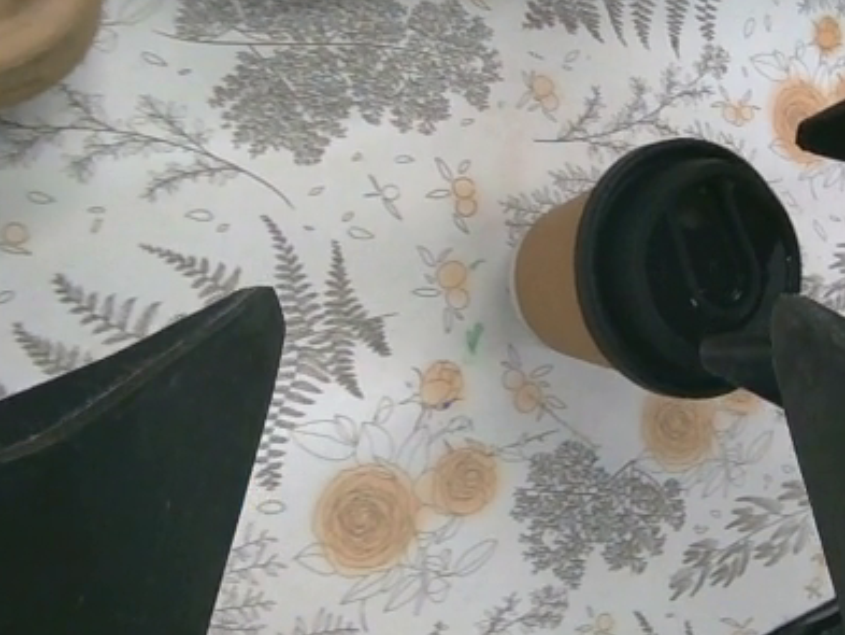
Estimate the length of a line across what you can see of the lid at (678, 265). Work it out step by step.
Physical size ≈ 8.1 cm
Opposite edges: (613, 362), (747, 164)
Apparent size = √((747 - 613)² + (362 - 164)²) = 239 px
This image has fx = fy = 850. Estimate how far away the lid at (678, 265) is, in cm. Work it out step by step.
Distance = focal length · physical size / apparent size = 850 · 8.1 / 239 = 28.8 cm
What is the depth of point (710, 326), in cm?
27.6
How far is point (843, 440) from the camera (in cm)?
11.6
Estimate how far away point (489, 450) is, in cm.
34.4
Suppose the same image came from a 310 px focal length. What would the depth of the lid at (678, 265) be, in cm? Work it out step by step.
Distance = focal length · physical size / apparent size = 310 · 8.1 / 239 = 10.5 cm
